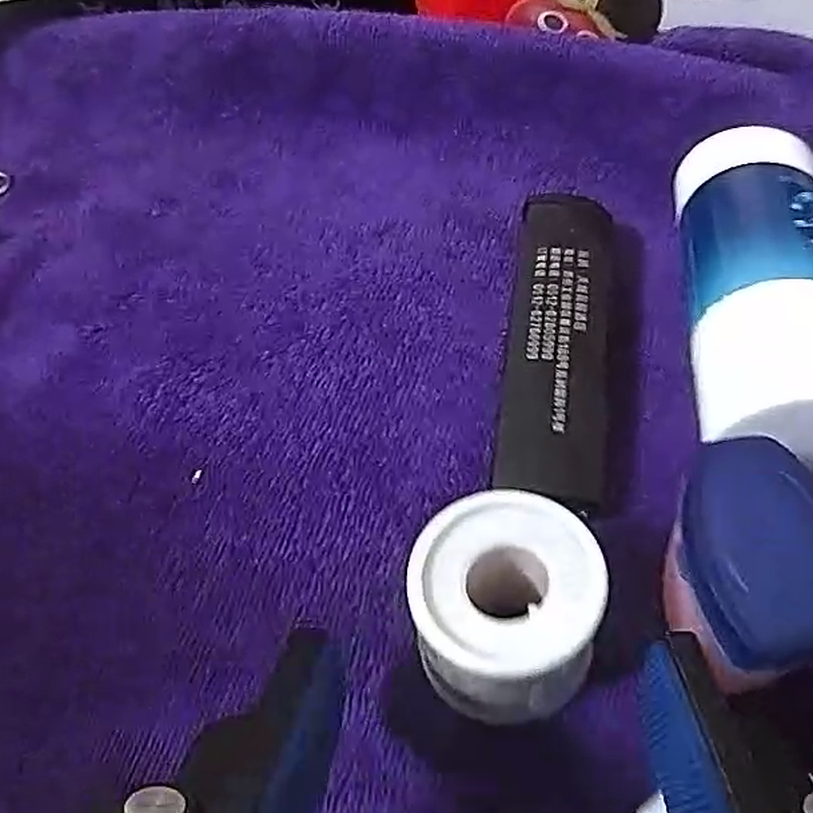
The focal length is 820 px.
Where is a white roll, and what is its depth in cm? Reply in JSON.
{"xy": [510, 580], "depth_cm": 12.2}
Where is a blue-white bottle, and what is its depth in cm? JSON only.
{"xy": [784, 338], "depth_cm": 13.3}
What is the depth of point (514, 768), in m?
0.129
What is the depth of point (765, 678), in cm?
11.9
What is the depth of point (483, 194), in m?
0.200
